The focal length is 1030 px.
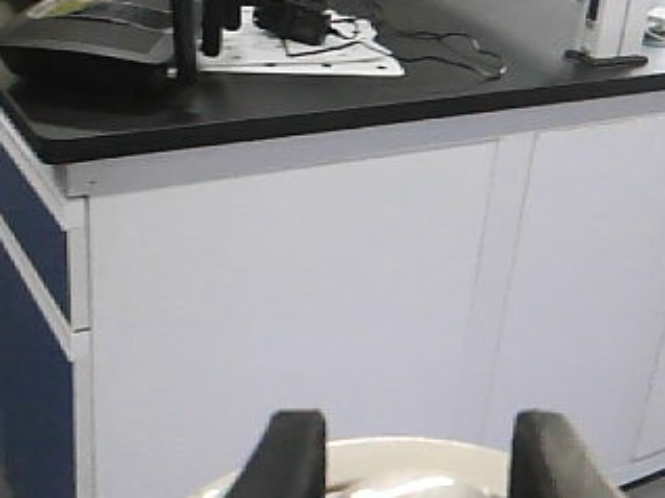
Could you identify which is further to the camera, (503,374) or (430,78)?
(503,374)

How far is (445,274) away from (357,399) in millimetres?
195

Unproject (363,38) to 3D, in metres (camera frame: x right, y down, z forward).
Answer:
(0.041, -0.271, 1.311)

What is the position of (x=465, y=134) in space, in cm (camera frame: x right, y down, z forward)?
(15.7, -13.5, 119.3)

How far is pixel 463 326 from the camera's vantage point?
134.0cm

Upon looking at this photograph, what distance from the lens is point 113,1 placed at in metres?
1.18

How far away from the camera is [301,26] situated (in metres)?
1.27

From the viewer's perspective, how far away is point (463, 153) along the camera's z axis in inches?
47.49

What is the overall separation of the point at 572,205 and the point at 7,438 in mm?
857

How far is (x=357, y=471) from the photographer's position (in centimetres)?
12.3

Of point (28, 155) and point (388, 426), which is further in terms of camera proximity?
point (388, 426)

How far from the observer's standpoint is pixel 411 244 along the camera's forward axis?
123.2 centimetres

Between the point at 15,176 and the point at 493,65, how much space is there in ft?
1.89

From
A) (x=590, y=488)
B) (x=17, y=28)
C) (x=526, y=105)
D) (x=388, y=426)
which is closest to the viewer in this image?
(x=590, y=488)

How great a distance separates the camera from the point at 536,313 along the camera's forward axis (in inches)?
55.26

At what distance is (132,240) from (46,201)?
0.10 meters

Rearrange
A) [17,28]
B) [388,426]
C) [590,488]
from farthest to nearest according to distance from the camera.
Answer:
[388,426]
[17,28]
[590,488]

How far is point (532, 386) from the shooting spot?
147.0 centimetres

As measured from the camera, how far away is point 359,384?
129.5 cm

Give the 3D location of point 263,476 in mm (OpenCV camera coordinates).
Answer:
(-6, 22, 100)

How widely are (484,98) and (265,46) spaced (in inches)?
10.71

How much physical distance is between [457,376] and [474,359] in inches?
1.26

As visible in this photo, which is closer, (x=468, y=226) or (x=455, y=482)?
(x=455, y=482)
